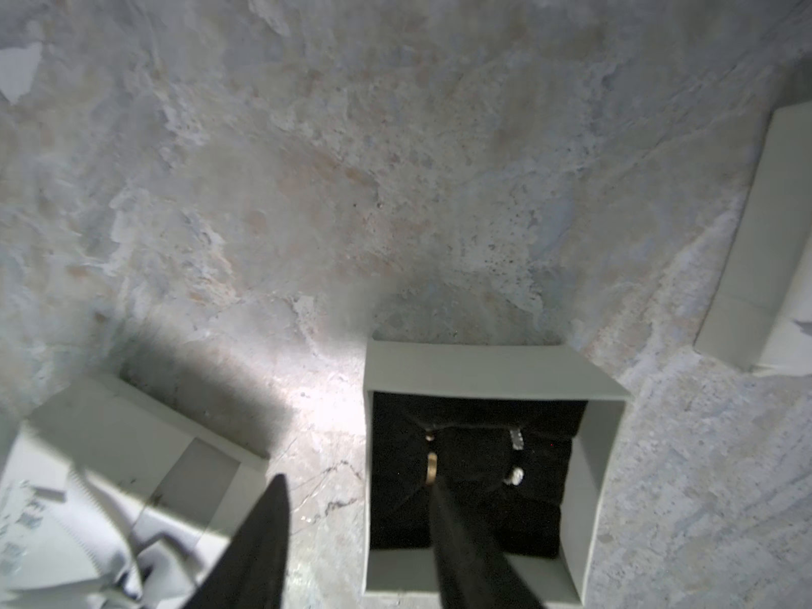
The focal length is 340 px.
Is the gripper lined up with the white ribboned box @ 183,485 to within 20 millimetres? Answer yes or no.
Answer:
no
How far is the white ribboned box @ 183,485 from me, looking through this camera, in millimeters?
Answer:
Somewhere near 110 millimetres.
